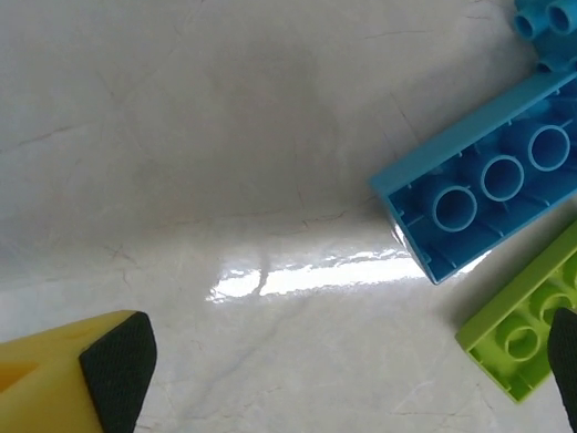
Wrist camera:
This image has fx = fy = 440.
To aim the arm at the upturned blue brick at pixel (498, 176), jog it 43 mm to the right and 15 mm up.
